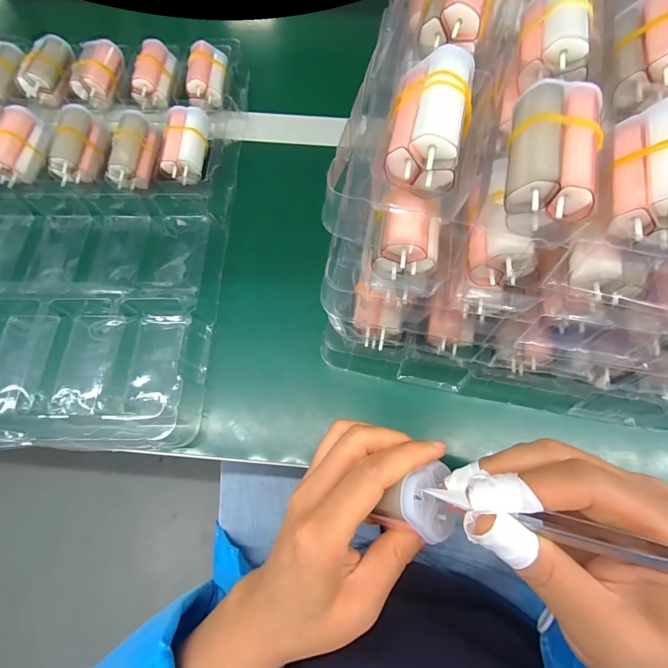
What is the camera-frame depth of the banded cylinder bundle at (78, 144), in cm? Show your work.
Edge pixels: (77, 104), (77, 184)
Real size across the line of sight ≈ 7.1 cm
Size in the image = 184 − 104 = 80 px
Focal length ≈ 340 px
Distance from the camera = focal length × real size / size in the image = 340 × 7.1 / 80 = 30.2 cm
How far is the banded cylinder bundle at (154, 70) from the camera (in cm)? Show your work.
Edge pixels: (159, 40), (146, 109)
Real size across the line of sight ≈ 7.0 cm
Size in the image = √((159 − 146)² + (109 − 40)²) = 70 px
Distance from the camera = focal length × real size / size in the image = 340 × 7.0 / 70 = 34.0 cm
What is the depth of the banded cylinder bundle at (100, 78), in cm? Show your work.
Edge pixels: (108, 39), (89, 104)
Real size across the line of sight ≈ 6.7 cm
Size in the image = √((108 − 89)² + (104 − 39)²) = 68 px
Distance from the camera = focal length × real size / size in the image = 340 × 6.7 / 68 = 33.5 cm
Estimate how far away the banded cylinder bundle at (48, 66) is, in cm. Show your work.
Edge pixels: (55, 35), (40, 104)
Real size across the line of sight ≈ 7.1 cm
Size in the image = √((55 − 40)² + (104 − 35)²) = 71 px
Distance from the camera = focal length × real size / size in the image = 340 × 7.1 / 71 = 34.0 cm
